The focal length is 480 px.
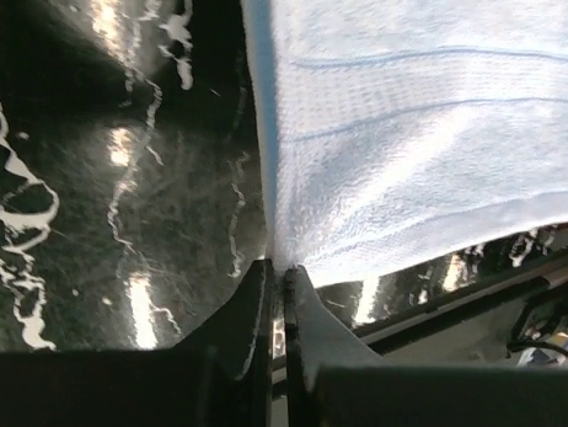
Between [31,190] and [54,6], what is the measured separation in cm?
6.4

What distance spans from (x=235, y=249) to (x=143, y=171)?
0.064m

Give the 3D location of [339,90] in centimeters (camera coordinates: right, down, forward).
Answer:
(2.3, -5.1, 19.9)

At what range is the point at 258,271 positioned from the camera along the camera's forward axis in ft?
0.414

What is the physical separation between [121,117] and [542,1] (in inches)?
8.07

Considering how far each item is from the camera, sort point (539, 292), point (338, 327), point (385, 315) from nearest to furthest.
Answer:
point (338, 327)
point (385, 315)
point (539, 292)

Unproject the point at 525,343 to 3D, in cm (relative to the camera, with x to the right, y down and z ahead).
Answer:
(23.8, 12.9, 46.9)

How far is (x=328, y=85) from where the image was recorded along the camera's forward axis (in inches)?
7.73

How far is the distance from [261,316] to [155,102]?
11.0 centimetres

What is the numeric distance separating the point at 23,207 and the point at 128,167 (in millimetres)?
39

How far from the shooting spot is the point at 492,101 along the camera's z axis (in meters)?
0.239

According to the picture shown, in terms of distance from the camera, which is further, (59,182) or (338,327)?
(59,182)

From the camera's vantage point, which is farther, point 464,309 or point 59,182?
point 464,309

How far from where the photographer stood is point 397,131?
0.213 meters

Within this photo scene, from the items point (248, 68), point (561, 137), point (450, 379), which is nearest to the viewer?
point (450, 379)

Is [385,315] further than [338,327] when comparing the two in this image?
Yes

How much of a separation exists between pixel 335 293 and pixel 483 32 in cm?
16.3

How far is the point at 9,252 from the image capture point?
0.179 metres

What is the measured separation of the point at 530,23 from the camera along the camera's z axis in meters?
0.232

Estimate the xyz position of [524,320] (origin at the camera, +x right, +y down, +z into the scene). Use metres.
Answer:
(0.225, 0.100, 0.445)

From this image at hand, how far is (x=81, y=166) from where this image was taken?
17.6 centimetres

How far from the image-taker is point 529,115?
254 millimetres

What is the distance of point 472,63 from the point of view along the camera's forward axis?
225 millimetres
